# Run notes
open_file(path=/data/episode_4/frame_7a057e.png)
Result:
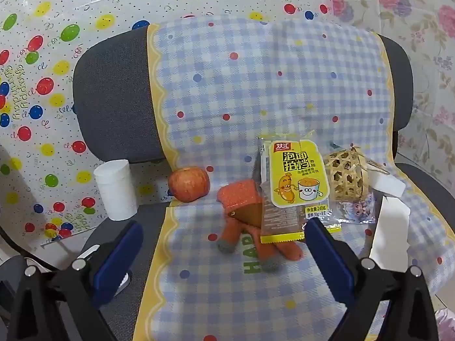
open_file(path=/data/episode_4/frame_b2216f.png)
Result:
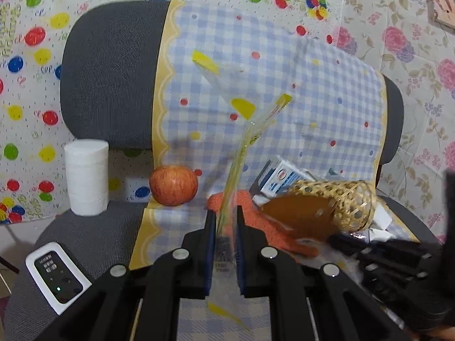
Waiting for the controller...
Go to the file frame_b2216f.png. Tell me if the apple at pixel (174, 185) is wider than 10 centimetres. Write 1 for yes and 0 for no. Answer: 0
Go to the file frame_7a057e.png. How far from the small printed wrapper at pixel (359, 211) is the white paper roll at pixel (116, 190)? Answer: Best guess: 43.4 centimetres.
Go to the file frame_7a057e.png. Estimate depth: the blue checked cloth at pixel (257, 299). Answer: Around 20.7 centimetres.
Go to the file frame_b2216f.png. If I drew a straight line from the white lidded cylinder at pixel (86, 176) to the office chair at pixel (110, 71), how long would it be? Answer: About 16.7 centimetres apart.
